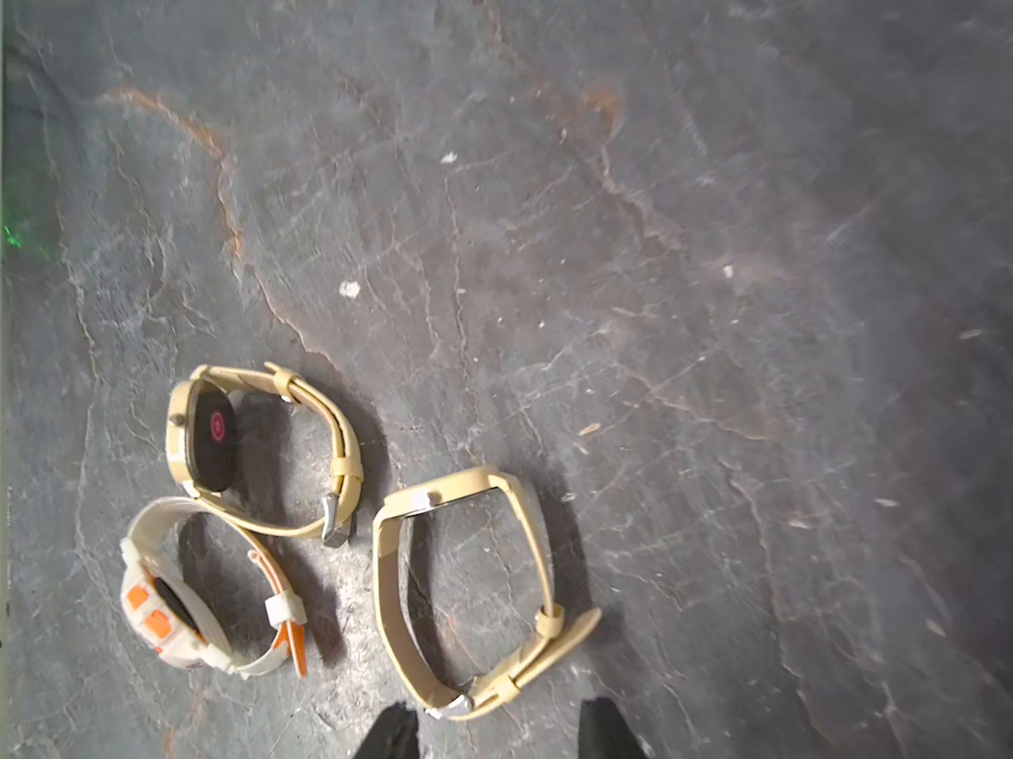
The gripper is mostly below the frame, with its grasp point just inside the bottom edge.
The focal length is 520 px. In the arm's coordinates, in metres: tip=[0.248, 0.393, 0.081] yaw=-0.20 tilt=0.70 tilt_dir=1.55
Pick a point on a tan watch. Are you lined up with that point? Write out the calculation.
Tan watch: pixel (390, 595)
Where the gripper would land if lowered straight down: (524, 691)
Gap right in the image ≈ -0.041 m
Gap up in the image ≈ 0.023 m
Image right, in the arm's axes = (cos(yaw), sin(yaw)) = (cos(-0.20), sin(-0.20)) = (0.980, -0.199)
Image up, in the arm's axes = (-sin(yaw), cos(yaw)) = (0.199, 0.980)
Move = gap right * image right + gap up * image up = -0.041 * (0.980, -0.199) + 0.023 * (0.199, 0.980) = (-0.036, 0.031) m
Target = tip + move = (0.248, 0.393) + (-0.036, 0.031) = (0.212, 0.424) m
Length of the move = sqrt((-0.036)^2 + 0.031^2) = 0.048 m
Lined up (within 0.02 m)? 0.048 >= 0.02, so no
